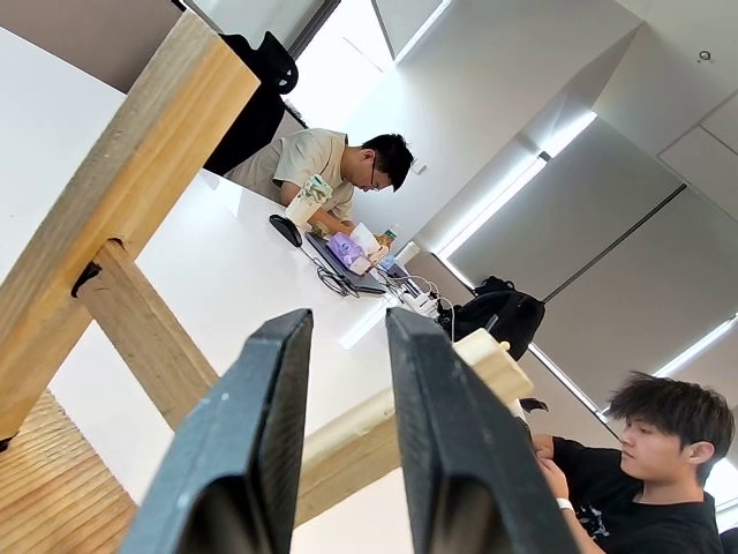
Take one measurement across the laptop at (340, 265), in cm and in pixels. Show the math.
Actual size ≈ 27.2 cm
Edge pixels: (308, 241), (377, 293)
Size in the image = √((377 - 308)² + (293 - 241)²) = 86 px
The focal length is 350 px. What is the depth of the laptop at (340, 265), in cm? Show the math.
Depth = focal length × actual size / size in the image = 350 × 27.2 / 86 = 110.7 cm
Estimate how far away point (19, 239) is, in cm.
29.1
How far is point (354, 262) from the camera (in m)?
1.026
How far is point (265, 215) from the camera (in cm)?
87.3
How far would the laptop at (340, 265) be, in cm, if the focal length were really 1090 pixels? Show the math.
Depth = focal length × actual size / size in the image = 1090 × 27.2 / 86 = 344.7 cm
